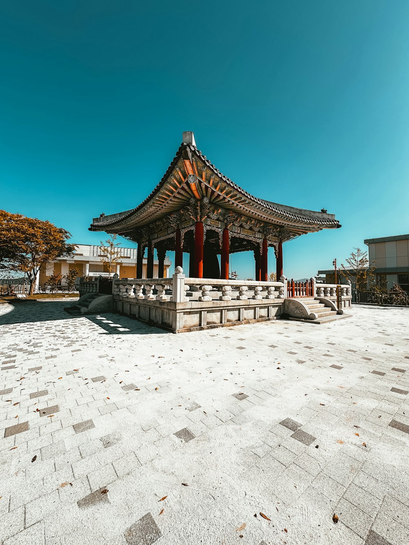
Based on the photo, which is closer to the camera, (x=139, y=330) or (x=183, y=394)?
(x=183, y=394)

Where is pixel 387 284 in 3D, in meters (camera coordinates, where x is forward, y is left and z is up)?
(25.59, -21.21, -1.42)

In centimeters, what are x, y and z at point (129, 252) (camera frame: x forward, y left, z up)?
(4472, 1511, 406)

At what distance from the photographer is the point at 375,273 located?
26094 mm

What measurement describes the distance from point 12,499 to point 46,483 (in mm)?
209

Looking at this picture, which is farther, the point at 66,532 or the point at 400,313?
the point at 400,313

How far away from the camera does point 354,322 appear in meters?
10.2

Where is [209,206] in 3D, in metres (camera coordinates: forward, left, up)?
(11.20, -0.26, 3.34)

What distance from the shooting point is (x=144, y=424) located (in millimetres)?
2602

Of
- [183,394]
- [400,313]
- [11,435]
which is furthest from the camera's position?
[400,313]

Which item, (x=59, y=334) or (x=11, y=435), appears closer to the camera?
(x=11, y=435)

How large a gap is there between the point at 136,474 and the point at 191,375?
2.10 meters

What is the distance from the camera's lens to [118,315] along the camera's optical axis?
473 inches

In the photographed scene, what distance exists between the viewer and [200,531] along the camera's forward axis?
4.78 feet

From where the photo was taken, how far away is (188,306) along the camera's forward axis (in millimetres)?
7672

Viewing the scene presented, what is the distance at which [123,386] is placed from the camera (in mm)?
3553

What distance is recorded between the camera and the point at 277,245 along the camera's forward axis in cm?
1602

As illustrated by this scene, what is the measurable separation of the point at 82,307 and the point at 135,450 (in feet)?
40.6

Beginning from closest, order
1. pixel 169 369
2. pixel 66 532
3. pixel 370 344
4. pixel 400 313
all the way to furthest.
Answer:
pixel 66 532 < pixel 169 369 < pixel 370 344 < pixel 400 313

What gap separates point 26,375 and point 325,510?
4657mm

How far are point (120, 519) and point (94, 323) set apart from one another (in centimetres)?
860

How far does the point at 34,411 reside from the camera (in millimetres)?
2855

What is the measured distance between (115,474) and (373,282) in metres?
31.3
